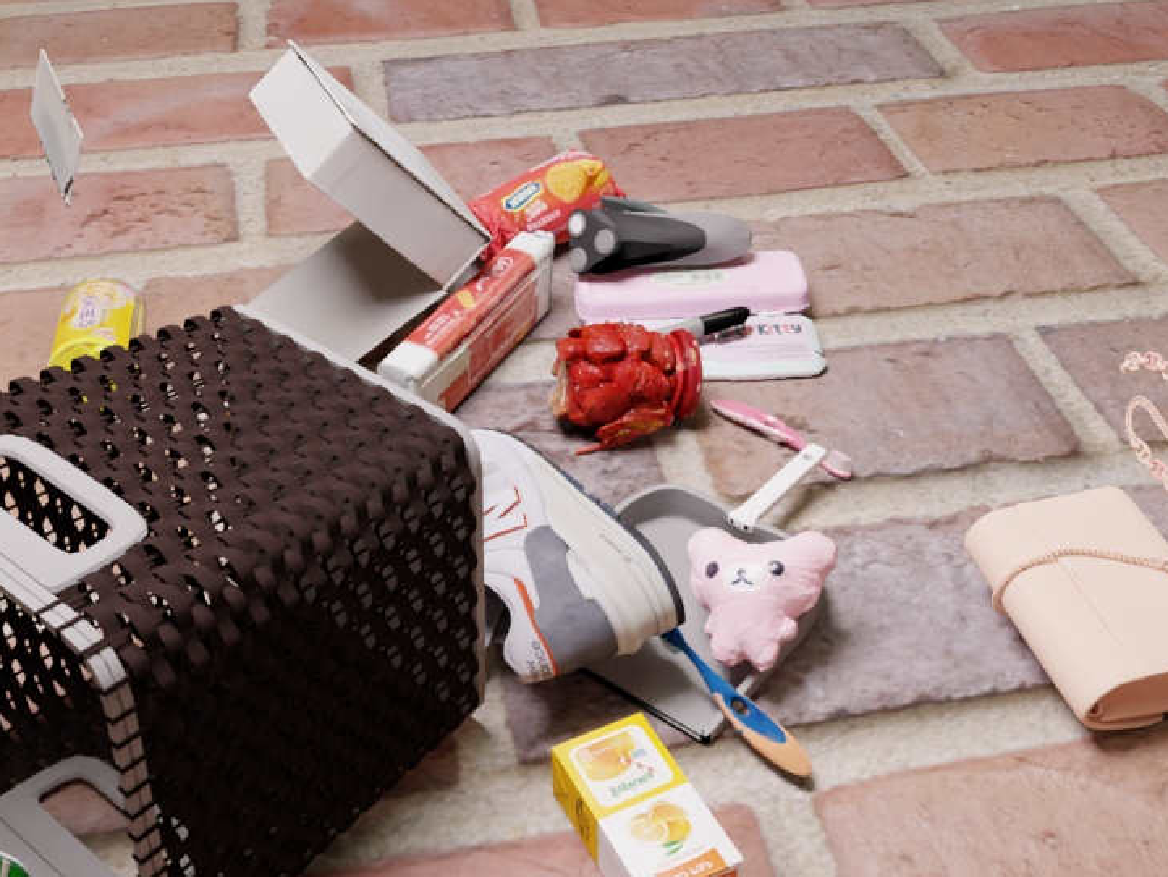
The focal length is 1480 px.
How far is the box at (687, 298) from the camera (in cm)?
125.4
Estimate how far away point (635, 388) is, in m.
1.086
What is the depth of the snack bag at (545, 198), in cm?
136.6
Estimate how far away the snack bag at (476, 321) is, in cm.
119.4
